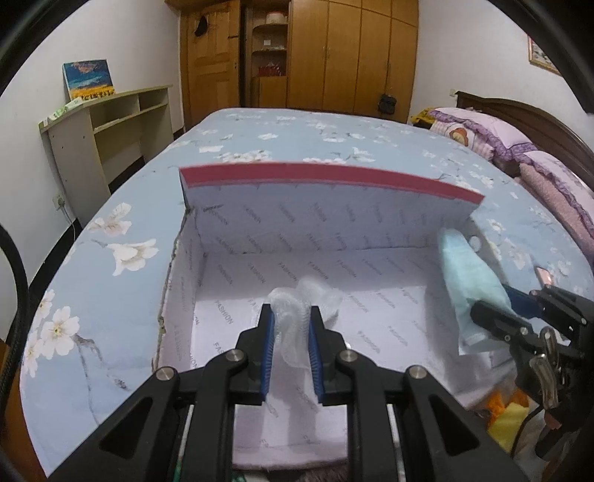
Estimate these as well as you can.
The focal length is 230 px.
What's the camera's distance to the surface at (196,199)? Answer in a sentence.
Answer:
From where the picture was taken, the surface at (196,199) is about 14.9 centimeters away.
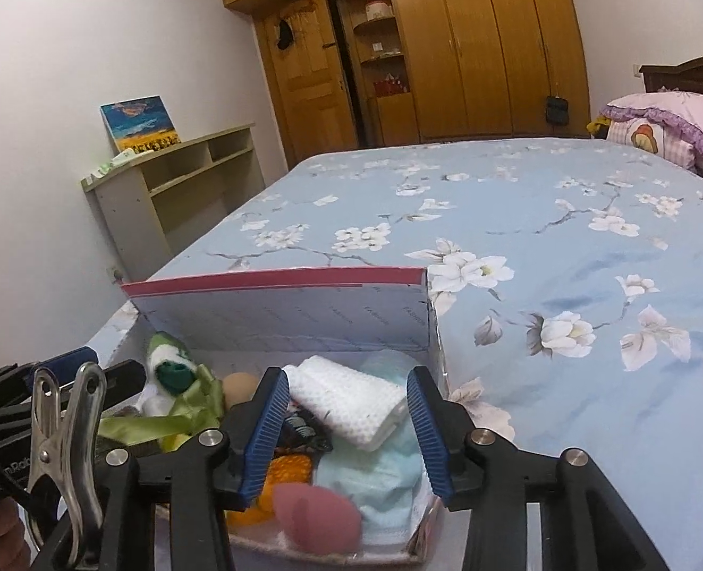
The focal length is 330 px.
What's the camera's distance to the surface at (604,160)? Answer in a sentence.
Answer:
From where the picture was taken, the surface at (604,160) is about 71.3 centimeters away.
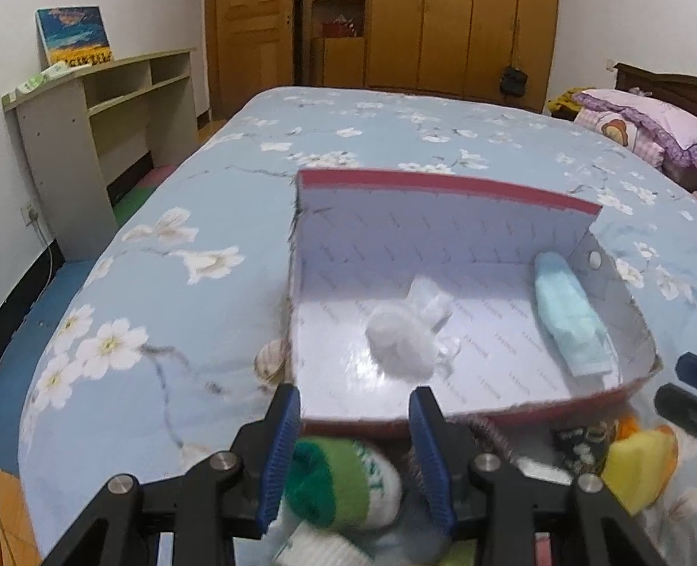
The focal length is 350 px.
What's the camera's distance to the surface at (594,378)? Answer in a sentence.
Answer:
From where the picture was taken, the surface at (594,378) is about 22.9 centimeters away.
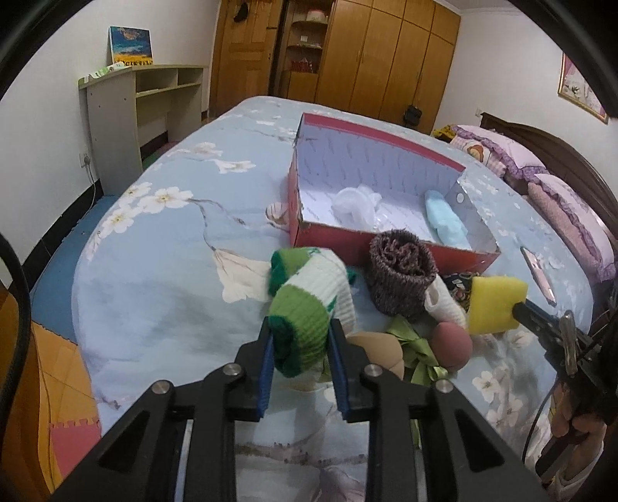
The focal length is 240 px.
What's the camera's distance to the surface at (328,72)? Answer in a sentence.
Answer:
From where the picture was taken, the surface at (328,72) is about 204.9 centimeters away.
